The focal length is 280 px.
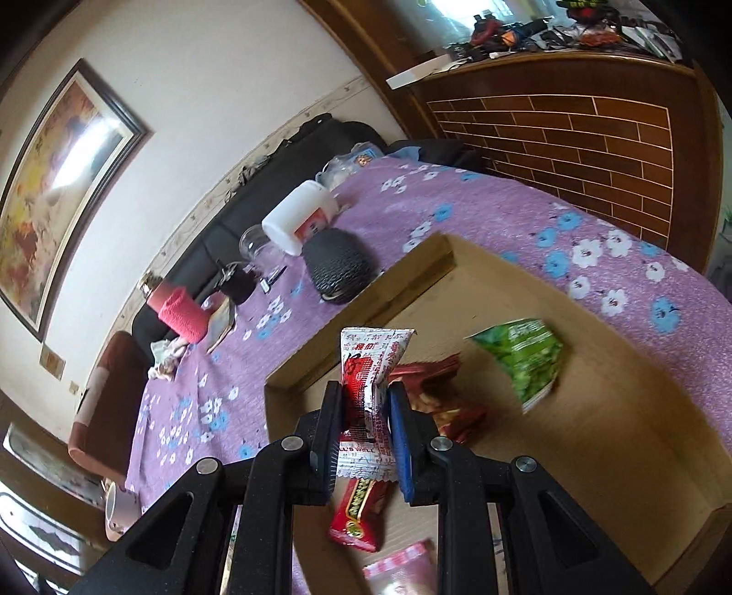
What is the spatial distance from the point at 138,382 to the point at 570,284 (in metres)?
1.975

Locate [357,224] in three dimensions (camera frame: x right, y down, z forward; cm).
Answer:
(-0.6, -13.2, 39.1)

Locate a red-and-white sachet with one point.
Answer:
(368, 394)

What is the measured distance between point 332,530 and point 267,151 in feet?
5.574

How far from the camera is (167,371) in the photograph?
520 mm

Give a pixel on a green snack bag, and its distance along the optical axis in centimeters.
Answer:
(526, 359), 12.5 centimeters

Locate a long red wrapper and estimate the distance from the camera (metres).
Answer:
(359, 515), 0.136 metres

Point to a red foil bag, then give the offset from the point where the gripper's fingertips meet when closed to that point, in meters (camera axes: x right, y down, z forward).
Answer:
(439, 403), offset (0.042, 0.012, 0.017)

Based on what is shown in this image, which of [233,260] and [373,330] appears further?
[233,260]

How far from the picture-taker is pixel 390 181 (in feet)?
1.397

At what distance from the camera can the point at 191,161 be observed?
3.983 feet

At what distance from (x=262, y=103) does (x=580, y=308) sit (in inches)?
68.91

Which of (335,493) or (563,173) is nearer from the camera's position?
(335,493)

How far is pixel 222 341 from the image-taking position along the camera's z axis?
17.89 inches

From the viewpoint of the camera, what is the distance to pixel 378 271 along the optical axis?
0.974 feet

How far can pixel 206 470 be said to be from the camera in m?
0.060

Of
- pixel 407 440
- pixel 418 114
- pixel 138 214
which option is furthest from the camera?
pixel 138 214

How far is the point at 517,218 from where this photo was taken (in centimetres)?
21.7

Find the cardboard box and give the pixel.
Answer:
[641,412]

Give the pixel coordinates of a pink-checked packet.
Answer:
(403,570)

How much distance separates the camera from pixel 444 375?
15.7cm

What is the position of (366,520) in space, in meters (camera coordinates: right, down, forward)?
(0.003, 0.124, 0.137)

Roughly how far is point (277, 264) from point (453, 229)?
330 mm
